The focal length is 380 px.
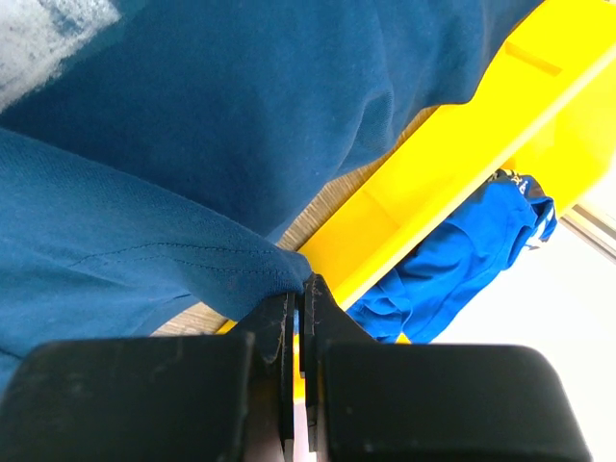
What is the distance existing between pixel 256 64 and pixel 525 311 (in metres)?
0.446

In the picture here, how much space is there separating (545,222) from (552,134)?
0.103 metres

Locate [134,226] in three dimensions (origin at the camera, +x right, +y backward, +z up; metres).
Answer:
(-0.066, -0.141, 0.002)

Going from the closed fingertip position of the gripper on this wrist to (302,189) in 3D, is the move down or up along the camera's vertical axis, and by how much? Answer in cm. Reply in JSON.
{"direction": "up", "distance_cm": 4.1}

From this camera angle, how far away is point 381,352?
0.110 feet

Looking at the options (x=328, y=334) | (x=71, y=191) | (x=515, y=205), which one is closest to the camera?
(x=328, y=334)

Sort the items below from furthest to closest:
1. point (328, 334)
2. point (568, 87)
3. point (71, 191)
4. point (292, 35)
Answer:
point (568, 87), point (292, 35), point (71, 191), point (328, 334)

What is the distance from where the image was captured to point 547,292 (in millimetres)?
456

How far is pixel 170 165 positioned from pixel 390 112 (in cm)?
11.6

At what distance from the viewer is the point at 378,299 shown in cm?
32.7

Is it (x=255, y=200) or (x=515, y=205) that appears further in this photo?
(x=515, y=205)

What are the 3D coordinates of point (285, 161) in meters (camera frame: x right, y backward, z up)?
(-0.012, -0.194, 0.036)

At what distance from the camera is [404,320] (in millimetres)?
332

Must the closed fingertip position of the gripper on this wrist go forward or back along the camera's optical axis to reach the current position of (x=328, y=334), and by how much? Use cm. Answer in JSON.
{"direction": "back", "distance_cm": 6.8}

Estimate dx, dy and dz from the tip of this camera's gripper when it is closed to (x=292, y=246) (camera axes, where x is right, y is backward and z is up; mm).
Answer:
(-10, -130, 6)

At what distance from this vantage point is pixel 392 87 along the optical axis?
18.8cm

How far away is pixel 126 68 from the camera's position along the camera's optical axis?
137 mm

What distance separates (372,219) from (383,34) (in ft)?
0.369

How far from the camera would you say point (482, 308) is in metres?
0.475

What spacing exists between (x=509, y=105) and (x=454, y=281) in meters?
0.171

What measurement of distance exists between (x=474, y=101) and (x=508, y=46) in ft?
0.130

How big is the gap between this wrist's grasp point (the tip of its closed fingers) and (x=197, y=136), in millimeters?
79

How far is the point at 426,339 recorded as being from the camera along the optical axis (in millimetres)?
349

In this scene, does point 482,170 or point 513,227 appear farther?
point 513,227

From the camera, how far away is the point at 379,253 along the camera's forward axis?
0.235 metres

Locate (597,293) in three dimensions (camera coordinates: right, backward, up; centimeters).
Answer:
(33.7, -43.6, -7.3)

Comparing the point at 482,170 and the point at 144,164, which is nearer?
the point at 144,164
